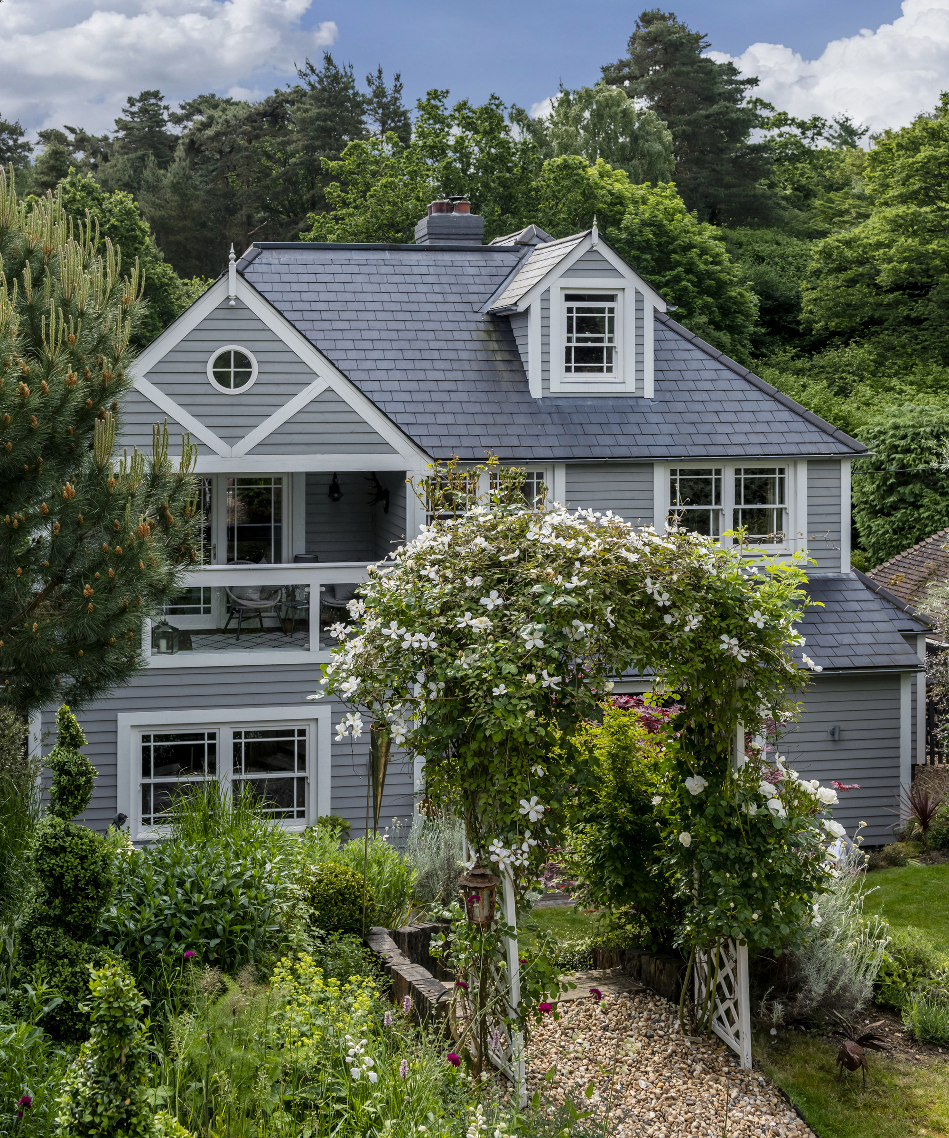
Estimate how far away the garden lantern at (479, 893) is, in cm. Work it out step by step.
Edge pixels: (480, 866), (472, 922)
True span ≈ 30.9 cm
Span in pixels = sqrt((480 - 472)^2 + (922 - 866)^2) = 57 px
Focal length ≈ 1030 px
Depth = focal length * true span / span in pixels = 1030 * 30.9 / 57 = 558.4 cm
